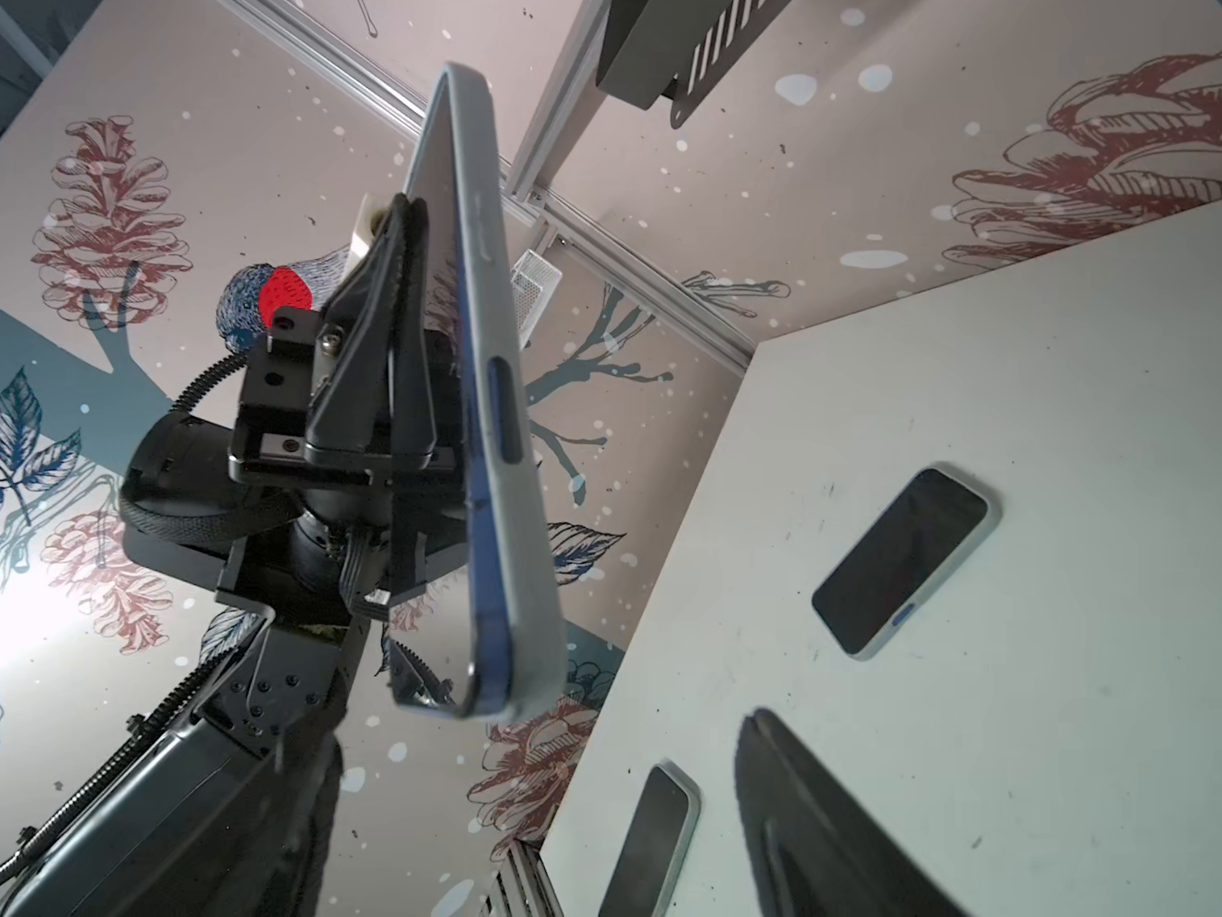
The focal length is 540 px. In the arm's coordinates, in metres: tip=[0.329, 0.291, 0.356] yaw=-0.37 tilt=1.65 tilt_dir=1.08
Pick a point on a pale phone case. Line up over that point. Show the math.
Pale phone case: at (515, 418)
Going straight down, the gripper lands at: (534, 735)
Offset right in the image ≈ 0.035 m (measured in the arm's xy plane; from this camera angle, the point appears left of the landing spot)
Offset up in the image ≈ 0.030 m
Image right, in the arm's axes = (cos(yaw), sin(yaw)) = (cos(-0.37), sin(-0.37)) = (0.932, -0.362)
Image up, in the arm's axes = (-sin(yaw), cos(yaw)) = (0.362, 0.932)
Move = offset right × image right + offset up × image up = 0.035 × (0.932, -0.362) + 0.030 × (0.362, 0.932) = (0.043, 0.015) m
Goal = tip + move = (0.329, 0.291) + (0.043, 0.015) = (0.372, 0.306) m
Distance to move = √(0.043² + 0.015²) = 0.046 m
Lined up before moving (within 0.02 m)? 0.046 ≥ 0.02, so no
